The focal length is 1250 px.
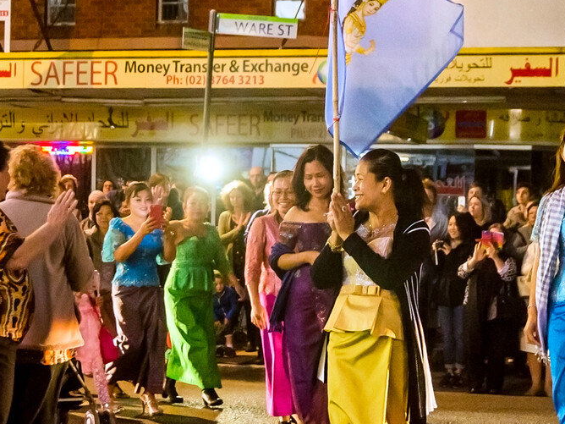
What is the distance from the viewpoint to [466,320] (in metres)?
11.3

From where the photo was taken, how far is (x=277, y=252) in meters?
7.74

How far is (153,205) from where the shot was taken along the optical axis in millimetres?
7699

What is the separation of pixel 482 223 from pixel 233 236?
2784 mm

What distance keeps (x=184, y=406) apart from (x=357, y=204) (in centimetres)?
442

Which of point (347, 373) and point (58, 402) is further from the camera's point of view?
point (58, 402)

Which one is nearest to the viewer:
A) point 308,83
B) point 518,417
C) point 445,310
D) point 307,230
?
point 307,230

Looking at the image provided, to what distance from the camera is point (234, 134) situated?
921 inches

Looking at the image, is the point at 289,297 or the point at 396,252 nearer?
the point at 396,252

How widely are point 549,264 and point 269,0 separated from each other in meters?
17.5

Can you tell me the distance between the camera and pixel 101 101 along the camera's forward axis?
2358 centimetres

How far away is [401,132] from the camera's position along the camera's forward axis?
18.5 metres

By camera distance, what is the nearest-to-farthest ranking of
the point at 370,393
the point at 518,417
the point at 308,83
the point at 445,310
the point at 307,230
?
the point at 370,393
the point at 307,230
the point at 518,417
the point at 445,310
the point at 308,83

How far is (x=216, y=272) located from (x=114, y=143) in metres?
14.6

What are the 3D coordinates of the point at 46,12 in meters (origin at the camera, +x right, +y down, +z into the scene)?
(-4.68, -3.97, 24.78)

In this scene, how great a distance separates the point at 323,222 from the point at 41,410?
7.13 feet

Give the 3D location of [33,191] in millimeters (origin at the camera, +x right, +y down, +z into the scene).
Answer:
(-1197, -99, 6034)

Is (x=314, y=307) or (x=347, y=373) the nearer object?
(x=347, y=373)

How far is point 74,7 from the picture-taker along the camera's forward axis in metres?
24.6

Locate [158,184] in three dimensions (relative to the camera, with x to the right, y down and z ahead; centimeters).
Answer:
(-111, -25, 1118)

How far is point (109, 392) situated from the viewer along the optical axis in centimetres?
918

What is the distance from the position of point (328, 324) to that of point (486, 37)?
1494cm

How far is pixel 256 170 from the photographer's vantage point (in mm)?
17743
